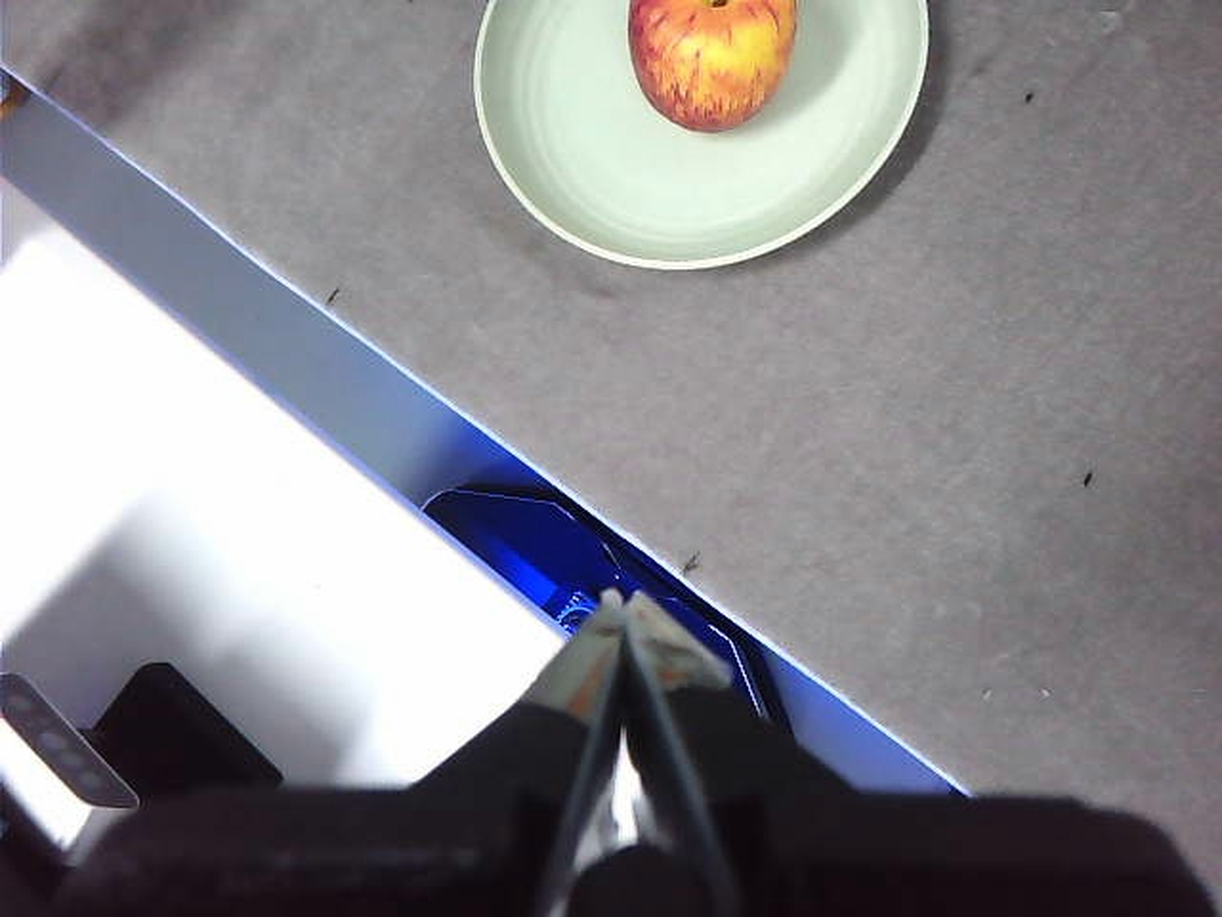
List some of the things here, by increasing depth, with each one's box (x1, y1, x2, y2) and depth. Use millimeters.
1. red yellow apple: [628, 0, 796, 132]; 337 mm
2. light green plate: [475, 0, 928, 269]; 414 mm
3. blue plastic object: [424, 489, 785, 724]; 1018 mm

